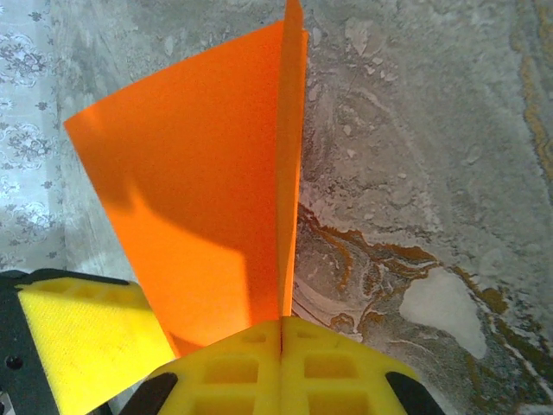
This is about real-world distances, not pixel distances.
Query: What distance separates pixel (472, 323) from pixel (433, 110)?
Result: 0.051 m
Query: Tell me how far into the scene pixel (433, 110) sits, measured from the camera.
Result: 0.080 m
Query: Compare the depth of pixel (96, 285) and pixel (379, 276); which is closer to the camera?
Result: pixel (379, 276)
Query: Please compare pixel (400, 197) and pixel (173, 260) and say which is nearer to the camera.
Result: pixel (400, 197)
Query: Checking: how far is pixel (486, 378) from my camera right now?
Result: 0.076 m
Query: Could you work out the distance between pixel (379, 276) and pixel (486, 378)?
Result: 0.033 m
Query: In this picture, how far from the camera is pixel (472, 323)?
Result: 0.078 m
